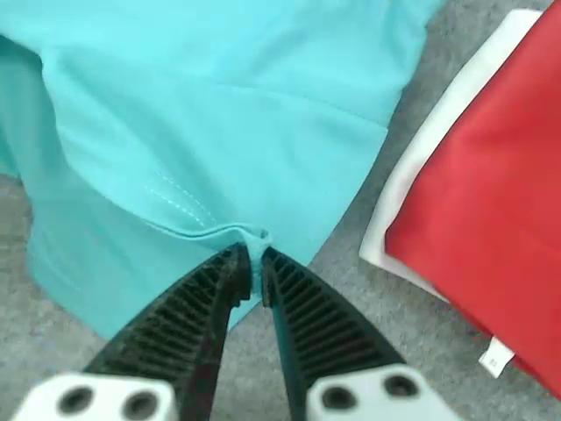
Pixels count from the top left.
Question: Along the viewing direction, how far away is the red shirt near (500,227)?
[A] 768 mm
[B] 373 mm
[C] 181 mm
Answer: C

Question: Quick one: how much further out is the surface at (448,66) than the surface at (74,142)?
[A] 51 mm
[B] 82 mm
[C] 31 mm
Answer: C

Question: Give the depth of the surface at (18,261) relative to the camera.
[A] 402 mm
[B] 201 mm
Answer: B

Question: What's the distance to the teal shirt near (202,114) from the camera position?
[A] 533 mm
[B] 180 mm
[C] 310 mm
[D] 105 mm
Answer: B

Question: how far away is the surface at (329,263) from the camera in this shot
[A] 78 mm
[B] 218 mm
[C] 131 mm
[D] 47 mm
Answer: B

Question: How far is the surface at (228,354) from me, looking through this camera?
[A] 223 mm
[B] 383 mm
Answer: A

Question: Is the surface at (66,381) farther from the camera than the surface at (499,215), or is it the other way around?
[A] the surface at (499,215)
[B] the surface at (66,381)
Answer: A

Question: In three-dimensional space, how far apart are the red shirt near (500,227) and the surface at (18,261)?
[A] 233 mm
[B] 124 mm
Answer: A

